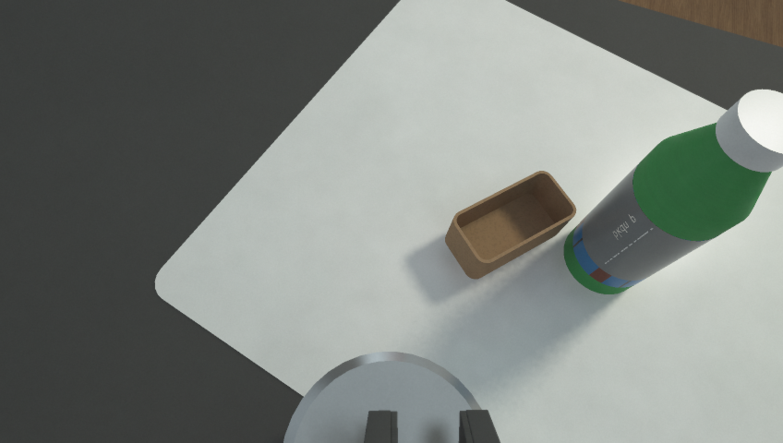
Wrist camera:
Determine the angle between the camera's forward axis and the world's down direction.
25°
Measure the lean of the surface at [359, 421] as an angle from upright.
90°
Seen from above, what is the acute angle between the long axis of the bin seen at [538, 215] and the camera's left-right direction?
30°
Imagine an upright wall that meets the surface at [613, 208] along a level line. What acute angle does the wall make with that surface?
0°
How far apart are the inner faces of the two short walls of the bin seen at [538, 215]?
69 mm
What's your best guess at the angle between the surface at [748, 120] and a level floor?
0°
